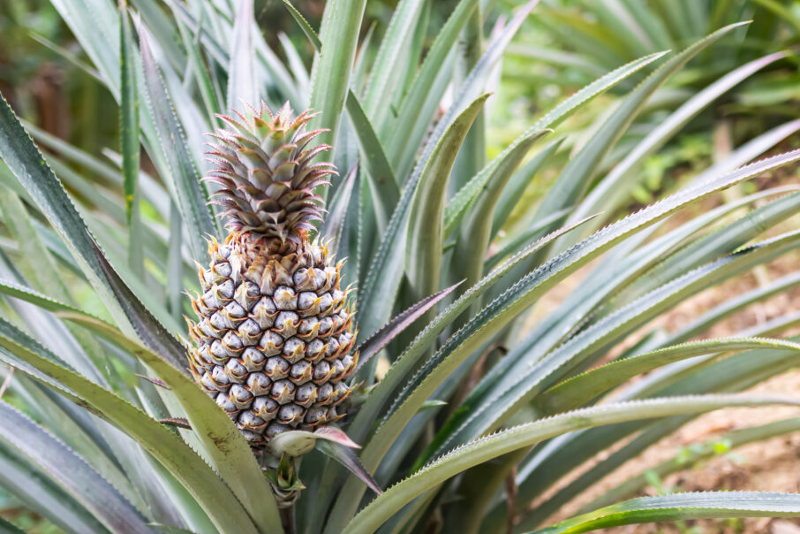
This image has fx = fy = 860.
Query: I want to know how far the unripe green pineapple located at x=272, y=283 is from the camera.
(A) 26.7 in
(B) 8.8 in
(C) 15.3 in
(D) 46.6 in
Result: (A)
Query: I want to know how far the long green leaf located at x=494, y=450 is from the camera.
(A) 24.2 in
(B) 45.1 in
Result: (A)
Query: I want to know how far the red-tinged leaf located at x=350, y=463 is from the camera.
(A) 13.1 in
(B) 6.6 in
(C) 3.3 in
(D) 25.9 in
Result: (D)
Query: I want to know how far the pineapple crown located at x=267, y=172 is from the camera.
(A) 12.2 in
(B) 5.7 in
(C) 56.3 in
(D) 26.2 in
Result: (D)
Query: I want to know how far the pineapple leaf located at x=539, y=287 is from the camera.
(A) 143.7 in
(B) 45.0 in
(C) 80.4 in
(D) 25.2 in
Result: (D)
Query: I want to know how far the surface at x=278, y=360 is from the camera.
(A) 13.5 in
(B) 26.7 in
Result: (B)
